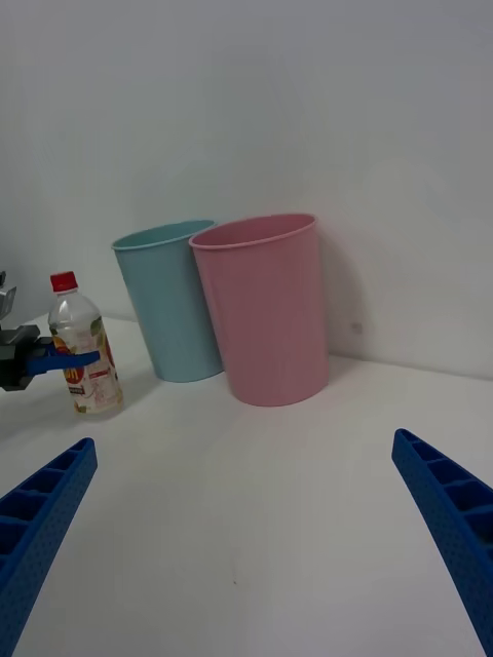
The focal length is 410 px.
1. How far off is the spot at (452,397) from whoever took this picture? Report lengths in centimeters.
Roughly 48.6 centimeters.
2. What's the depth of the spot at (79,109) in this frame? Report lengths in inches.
The camera is 29.0 inches from the spot at (79,109).
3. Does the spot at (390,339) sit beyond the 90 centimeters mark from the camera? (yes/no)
no
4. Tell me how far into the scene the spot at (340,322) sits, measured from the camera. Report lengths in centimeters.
61.4 centimeters or so.
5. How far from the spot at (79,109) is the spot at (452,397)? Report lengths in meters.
That's roughly 0.781 meters.
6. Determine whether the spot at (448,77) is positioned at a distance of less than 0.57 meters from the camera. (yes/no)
yes
